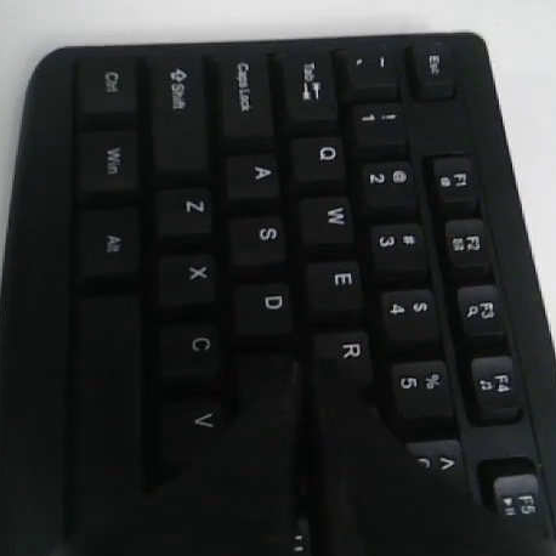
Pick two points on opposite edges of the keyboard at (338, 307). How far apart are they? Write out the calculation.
Real size ≈ 14.3 cm
Edges: (0, 308), (541, 307)
Apparent size = sqrt((541 - 0)^2 + (308 - 307)^2) = 541 px
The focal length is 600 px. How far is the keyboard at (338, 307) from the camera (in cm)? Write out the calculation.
Depth = focal length * real size / apparent size = 600 * 14.3 / 541 = 15.9 cm
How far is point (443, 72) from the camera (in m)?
0.179
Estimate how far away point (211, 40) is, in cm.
20.1
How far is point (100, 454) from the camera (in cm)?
14.1
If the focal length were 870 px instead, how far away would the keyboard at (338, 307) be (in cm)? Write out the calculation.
Depth = focal length * real size / apparent size = 870 * 14.3 / 541 = 23.0 cm
